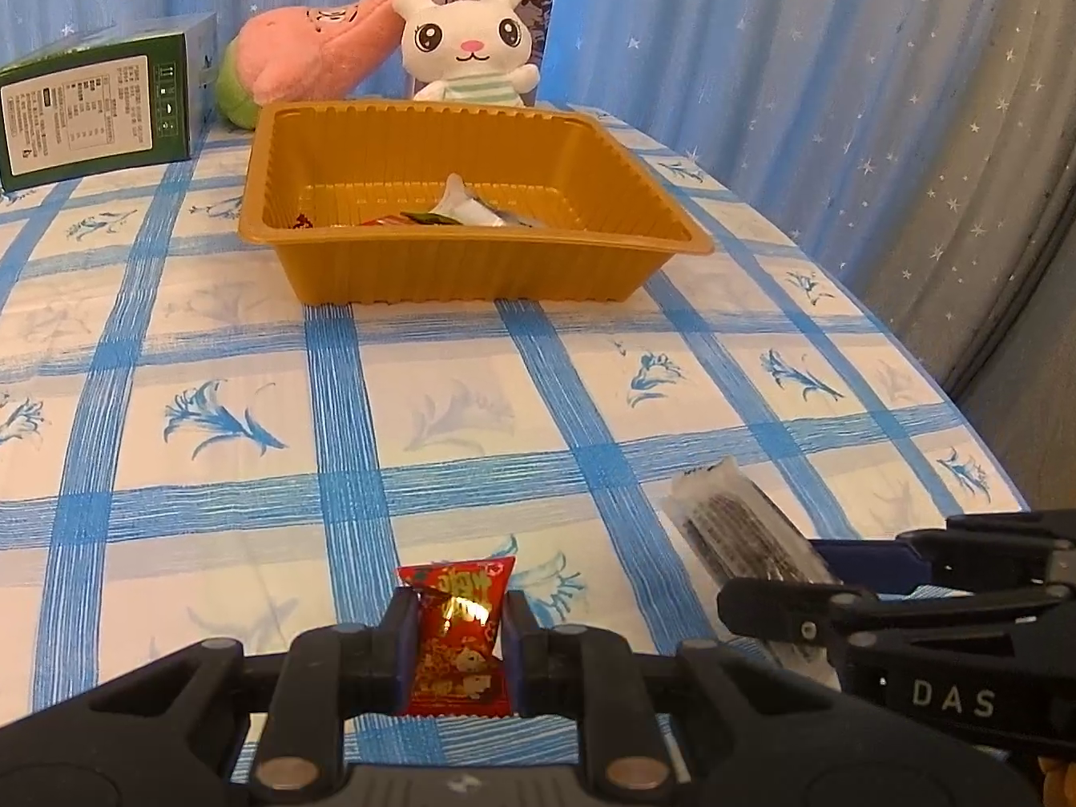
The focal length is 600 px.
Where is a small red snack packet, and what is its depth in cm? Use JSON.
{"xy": [459, 671], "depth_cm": 14.2}
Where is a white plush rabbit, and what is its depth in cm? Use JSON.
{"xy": [472, 50], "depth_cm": 44.9}
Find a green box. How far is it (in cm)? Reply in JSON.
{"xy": [116, 96], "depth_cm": 39.3}
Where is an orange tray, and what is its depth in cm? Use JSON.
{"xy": [343, 165], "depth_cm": 42.1}
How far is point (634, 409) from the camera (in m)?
0.31
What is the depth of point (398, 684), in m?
0.09
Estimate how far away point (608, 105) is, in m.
0.77
